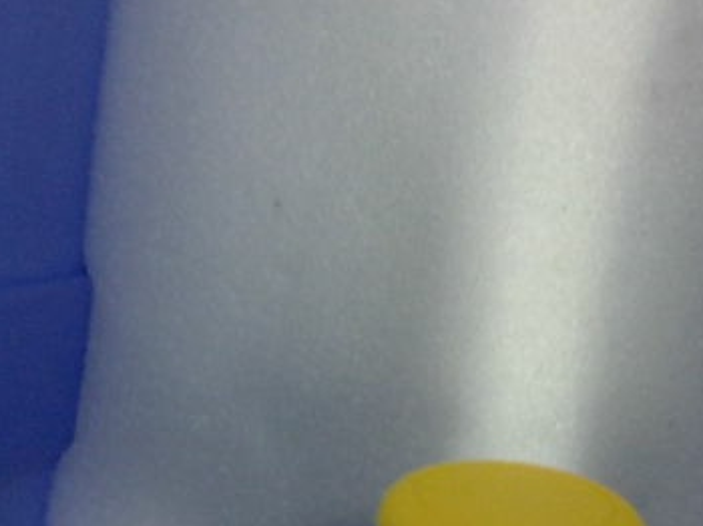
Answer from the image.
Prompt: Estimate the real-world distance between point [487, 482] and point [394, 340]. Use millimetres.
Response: 32 mm.

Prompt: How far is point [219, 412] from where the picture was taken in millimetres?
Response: 174 mm.

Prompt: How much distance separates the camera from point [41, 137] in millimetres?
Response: 153 mm.

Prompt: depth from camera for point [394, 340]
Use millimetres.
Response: 171 mm.

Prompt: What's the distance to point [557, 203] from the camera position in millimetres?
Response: 168 mm.

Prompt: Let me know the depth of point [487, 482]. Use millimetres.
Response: 156 mm.

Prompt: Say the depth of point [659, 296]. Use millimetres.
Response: 166 mm.

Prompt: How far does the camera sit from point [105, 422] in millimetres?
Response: 176 mm.

